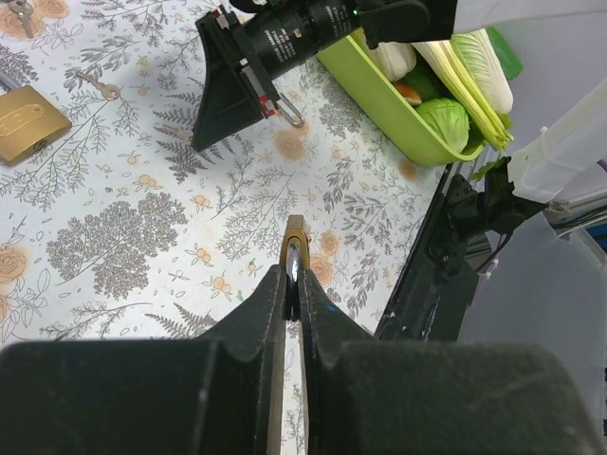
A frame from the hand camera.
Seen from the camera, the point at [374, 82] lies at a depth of 53.0 centimeters.
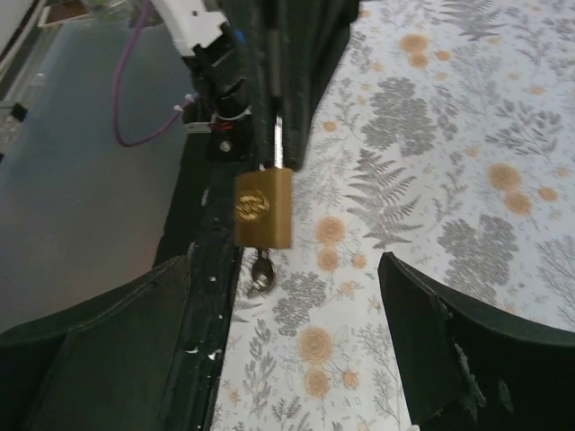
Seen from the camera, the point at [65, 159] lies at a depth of 62.9 centimeters.
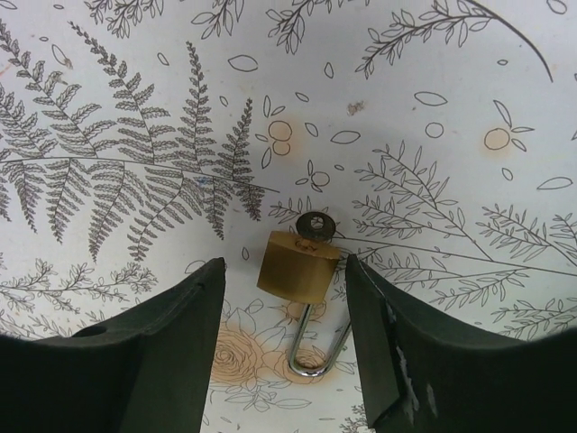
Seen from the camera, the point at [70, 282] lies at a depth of 17.9 centimeters.
